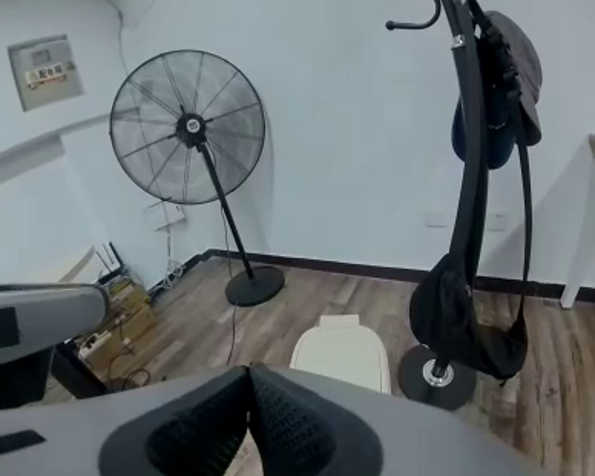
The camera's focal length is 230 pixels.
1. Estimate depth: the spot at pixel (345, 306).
1249 mm
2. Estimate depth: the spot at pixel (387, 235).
1255 mm
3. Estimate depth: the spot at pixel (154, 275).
1758 mm
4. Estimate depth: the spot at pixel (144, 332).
1327 mm
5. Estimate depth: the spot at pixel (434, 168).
991 mm
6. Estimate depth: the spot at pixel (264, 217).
1619 mm
